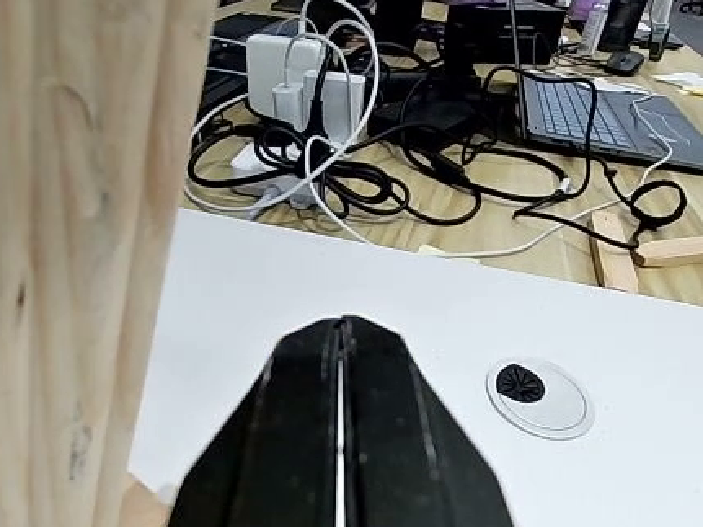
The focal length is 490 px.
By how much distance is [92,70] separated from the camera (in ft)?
0.248

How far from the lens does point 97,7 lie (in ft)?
0.235

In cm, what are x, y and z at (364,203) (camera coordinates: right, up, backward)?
(1.1, 5.2, -43.3)

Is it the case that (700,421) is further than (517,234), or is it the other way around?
(517,234)

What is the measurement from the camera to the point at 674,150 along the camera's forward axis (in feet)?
2.004

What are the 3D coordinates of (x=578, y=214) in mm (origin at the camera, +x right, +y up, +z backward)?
(209, 44, -467)

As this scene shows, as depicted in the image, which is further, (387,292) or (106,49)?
(387,292)

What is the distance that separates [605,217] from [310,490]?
18.89 inches

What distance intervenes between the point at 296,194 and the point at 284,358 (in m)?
0.370

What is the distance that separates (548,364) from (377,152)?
333 mm

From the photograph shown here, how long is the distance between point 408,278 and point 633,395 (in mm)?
155

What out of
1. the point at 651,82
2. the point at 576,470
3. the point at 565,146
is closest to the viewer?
the point at 576,470

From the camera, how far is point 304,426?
6.6 centimetres

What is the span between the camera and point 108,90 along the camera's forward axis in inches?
3.09

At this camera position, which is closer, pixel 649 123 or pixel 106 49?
pixel 106 49

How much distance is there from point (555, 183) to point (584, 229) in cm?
12.9

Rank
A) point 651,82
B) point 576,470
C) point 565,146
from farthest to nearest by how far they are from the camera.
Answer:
point 651,82
point 565,146
point 576,470

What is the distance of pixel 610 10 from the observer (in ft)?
3.691

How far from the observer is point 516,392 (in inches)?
10.79

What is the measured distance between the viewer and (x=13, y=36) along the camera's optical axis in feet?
0.222

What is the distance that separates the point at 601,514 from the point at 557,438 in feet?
0.134

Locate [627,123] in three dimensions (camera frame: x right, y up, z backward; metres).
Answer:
(0.362, 0.183, -0.677)

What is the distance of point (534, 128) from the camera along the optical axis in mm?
616
